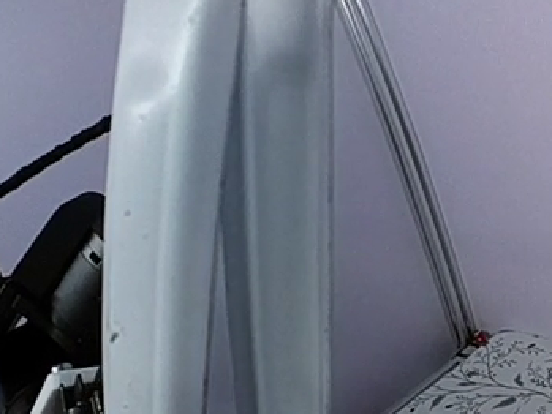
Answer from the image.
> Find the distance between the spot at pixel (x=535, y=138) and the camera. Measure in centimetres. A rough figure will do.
around 57 centimetres
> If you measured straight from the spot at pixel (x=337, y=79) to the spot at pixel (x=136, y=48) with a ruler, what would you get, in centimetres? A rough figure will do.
around 68 centimetres
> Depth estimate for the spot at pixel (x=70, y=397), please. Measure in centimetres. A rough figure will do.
around 13 centimetres
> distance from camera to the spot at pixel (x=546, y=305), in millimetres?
around 646 millimetres
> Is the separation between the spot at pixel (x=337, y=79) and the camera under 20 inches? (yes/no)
no
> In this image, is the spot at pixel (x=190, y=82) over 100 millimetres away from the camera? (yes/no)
no
